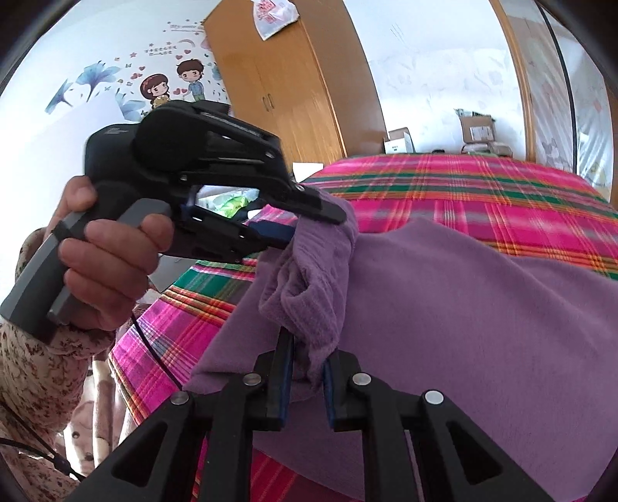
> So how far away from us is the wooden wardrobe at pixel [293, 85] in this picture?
around 958 millimeters
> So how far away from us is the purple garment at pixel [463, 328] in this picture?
around 130 millimeters
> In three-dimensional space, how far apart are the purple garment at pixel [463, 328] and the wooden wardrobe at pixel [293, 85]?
around 1317 millimeters
